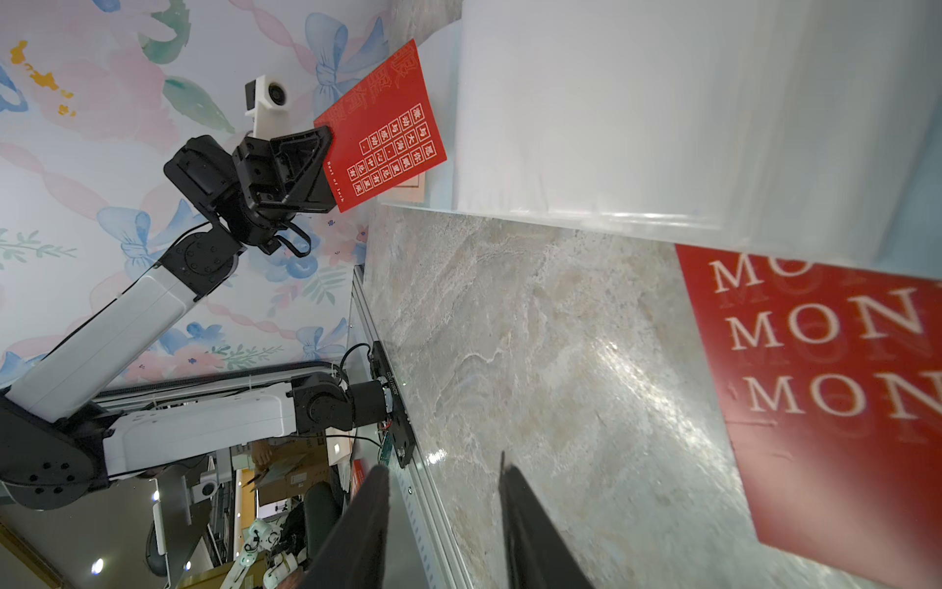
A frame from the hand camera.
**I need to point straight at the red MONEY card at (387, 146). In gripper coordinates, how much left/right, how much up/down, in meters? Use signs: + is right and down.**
[-0.059, -0.067]

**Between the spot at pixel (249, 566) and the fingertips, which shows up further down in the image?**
the spot at pixel (249, 566)

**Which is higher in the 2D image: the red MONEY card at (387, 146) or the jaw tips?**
the red MONEY card at (387, 146)

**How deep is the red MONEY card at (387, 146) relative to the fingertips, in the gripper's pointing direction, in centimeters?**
25.7

